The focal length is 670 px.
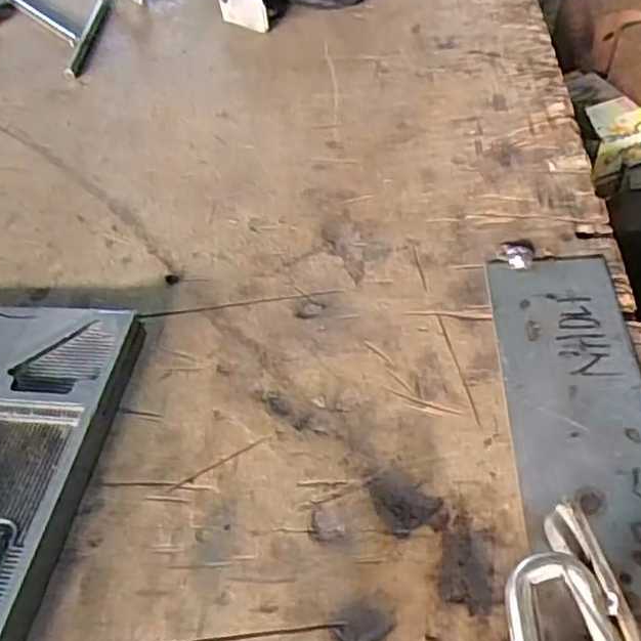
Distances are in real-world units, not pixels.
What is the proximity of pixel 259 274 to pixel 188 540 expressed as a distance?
0.362 feet

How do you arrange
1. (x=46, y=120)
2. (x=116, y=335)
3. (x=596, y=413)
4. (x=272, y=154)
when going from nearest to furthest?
1. (x=596, y=413)
2. (x=116, y=335)
3. (x=272, y=154)
4. (x=46, y=120)

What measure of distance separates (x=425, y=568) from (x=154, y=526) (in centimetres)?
8.3

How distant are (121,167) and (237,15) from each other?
137 mm

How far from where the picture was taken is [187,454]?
22.1 cm

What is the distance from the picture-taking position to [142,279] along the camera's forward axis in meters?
0.276

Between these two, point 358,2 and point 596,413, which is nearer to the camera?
point 596,413

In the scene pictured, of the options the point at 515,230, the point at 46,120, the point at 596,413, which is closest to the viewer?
the point at 596,413

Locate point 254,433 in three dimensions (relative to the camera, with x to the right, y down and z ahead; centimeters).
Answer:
(-2.2, 3.8, 22.4)

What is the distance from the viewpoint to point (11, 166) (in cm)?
33.9

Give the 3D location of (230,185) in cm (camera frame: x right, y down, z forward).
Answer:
(-4.1, -6.2, 31.0)

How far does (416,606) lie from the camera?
183 mm

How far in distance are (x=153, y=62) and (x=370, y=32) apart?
127mm

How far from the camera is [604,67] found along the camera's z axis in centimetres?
49.6

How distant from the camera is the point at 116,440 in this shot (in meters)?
0.227

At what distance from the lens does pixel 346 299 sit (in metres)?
0.258

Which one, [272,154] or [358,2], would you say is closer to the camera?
[272,154]

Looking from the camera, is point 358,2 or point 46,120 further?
point 358,2

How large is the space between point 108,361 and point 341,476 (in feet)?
0.297

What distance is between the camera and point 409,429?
0.715ft

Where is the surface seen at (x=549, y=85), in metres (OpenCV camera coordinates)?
(0.114, -0.117, 0.332)

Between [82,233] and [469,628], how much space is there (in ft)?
0.736

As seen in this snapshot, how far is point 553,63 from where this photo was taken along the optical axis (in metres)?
0.346
